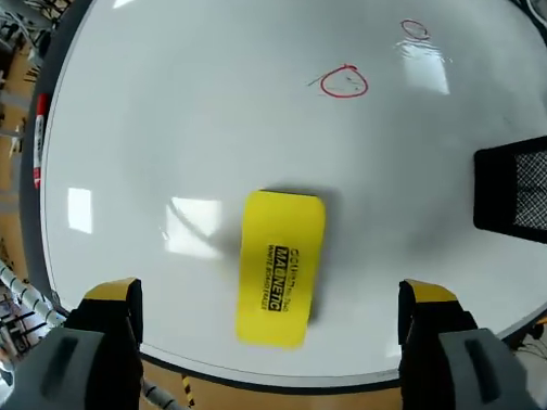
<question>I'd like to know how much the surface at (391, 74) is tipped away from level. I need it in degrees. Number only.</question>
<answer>0</answer>
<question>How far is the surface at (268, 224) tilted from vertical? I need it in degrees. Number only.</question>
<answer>85</answer>
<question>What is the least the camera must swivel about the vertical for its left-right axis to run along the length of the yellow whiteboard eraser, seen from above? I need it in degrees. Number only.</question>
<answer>84</answer>
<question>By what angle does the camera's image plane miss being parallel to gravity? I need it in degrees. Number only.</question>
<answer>84</answer>
